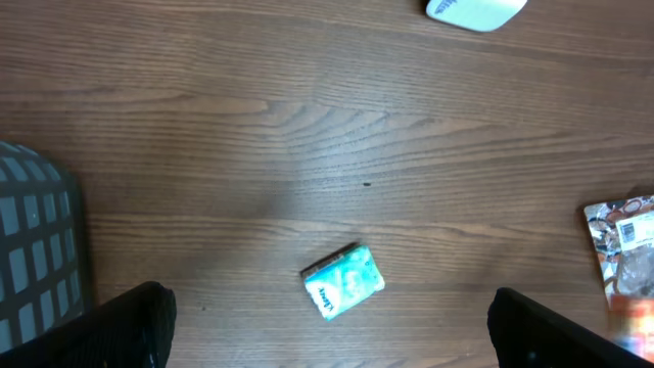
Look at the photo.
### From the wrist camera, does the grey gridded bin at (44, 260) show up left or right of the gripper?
left

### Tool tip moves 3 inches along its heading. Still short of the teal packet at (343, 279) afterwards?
Yes

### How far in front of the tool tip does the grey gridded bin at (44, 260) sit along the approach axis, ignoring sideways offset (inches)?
4.5

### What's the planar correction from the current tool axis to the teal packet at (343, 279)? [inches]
0.6 right / 6.5 down

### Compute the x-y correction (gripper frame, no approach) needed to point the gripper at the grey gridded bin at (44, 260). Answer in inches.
7.9 left / 3.1 down

